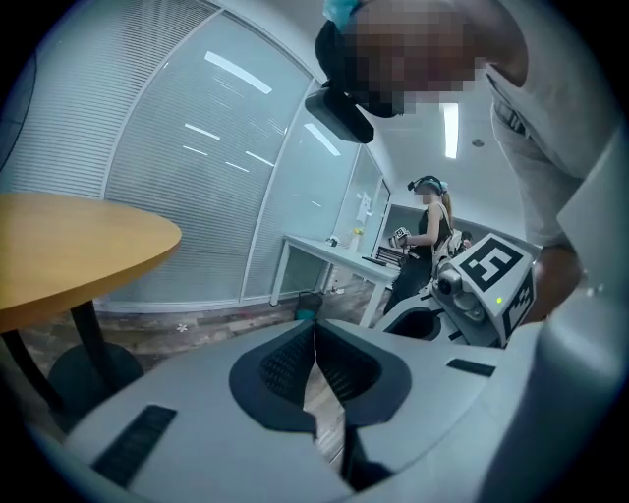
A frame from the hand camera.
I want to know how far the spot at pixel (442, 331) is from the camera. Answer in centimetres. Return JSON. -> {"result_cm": 11.3}
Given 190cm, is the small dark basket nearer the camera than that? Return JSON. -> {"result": true}
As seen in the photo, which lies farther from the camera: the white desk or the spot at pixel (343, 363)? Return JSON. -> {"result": "white desk"}
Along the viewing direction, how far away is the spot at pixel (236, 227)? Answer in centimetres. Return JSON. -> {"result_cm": 105.1}
